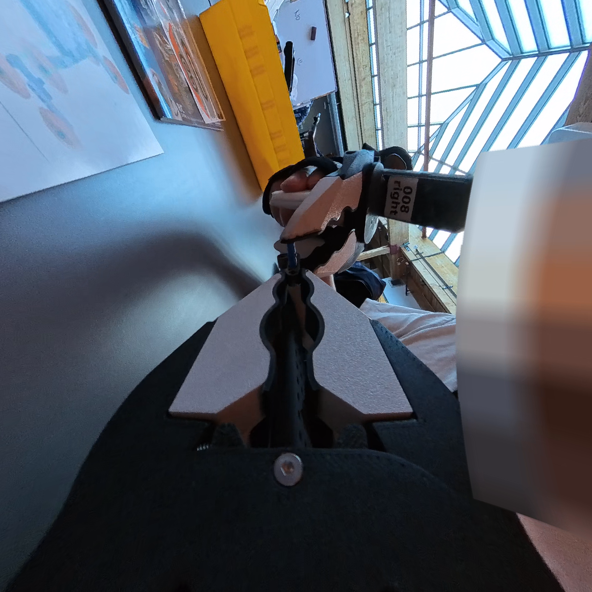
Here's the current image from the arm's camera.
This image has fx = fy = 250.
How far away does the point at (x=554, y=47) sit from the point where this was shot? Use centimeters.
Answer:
~404.4cm
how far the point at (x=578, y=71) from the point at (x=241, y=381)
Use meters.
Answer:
~6.688m
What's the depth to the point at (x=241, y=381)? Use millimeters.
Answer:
~73mm
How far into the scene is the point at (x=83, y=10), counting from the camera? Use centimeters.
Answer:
~13.3cm
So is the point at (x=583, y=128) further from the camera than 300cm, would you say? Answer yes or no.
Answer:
no
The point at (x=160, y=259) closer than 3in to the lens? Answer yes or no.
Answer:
no
